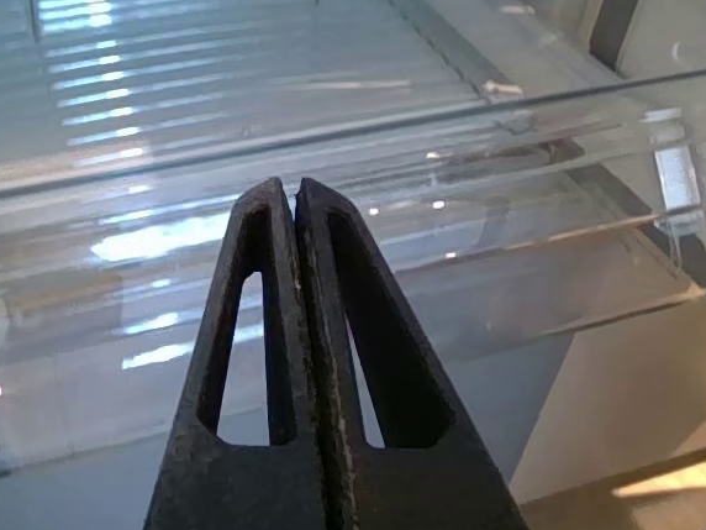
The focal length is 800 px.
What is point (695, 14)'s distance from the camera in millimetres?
464

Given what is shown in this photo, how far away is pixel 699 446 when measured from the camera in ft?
4.226

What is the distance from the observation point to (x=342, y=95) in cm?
55.9

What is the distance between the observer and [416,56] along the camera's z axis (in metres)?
0.608

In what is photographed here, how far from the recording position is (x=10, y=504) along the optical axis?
0.589 meters

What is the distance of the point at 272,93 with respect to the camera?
54.7 centimetres

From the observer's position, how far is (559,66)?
557mm

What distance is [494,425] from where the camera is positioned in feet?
2.689

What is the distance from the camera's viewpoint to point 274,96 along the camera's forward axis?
0.546m
